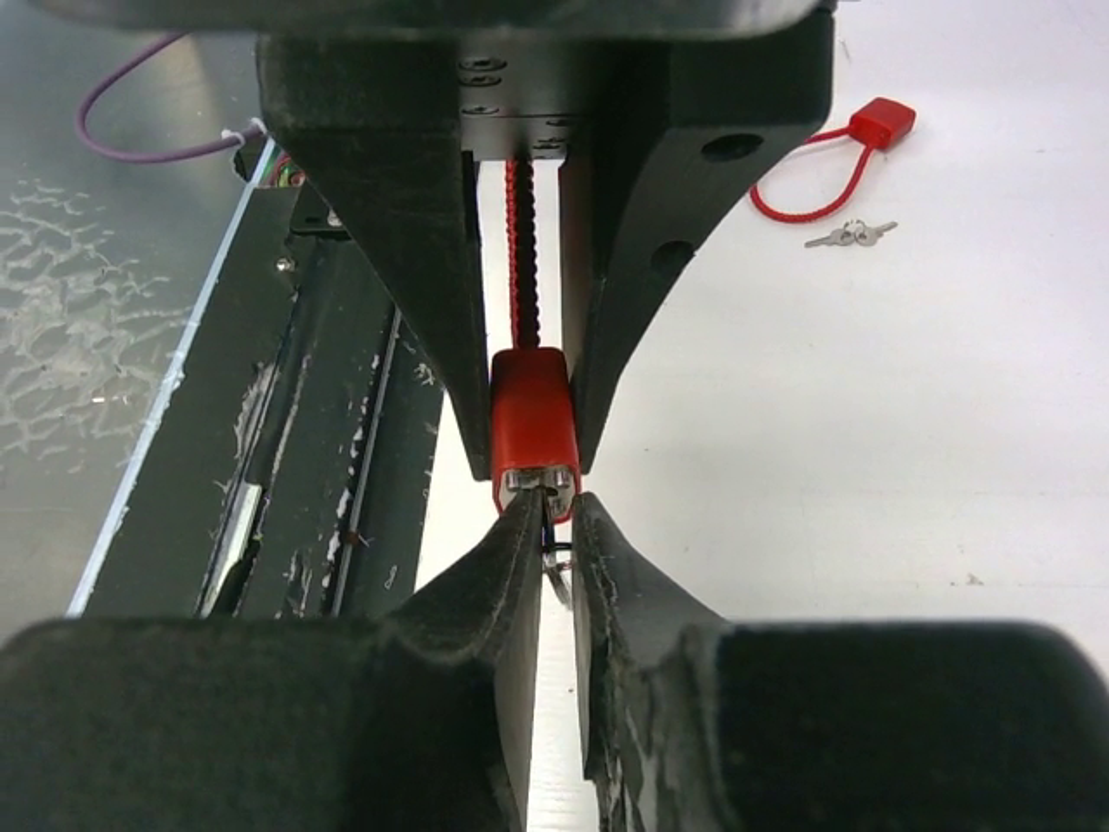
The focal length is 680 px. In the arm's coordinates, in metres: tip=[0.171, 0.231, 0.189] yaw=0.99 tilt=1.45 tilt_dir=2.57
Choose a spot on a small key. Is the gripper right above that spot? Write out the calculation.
Small key: pixel (869, 234)
Spot straight below the gripper: (583, 687)
Error right in the picture ≈ 0.188 m
Error up in the picture ≈ 0.274 m
Picture right, in the arm's axes = (cos(yaw), sin(yaw)) = (cos(0.99), sin(0.99)) = (0.549, 0.836)
Picture up, in the arm's axes = (-sin(yaw), cos(yaw)) = (-0.836, 0.549)
Move = error right × picture right + error up × picture up = 0.188 × (0.549, 0.836) + 0.274 × (-0.836, 0.549) = (-0.126, 0.308) m
Target = tip + move = (0.171, 0.231) + (-0.126, 0.308) = (0.045, 0.539) m
Distance to move = √((-0.126)² + 0.308²) = 0.333 m
Lined up (within 0.02 m)? 0.333 ≥ 0.02, so no
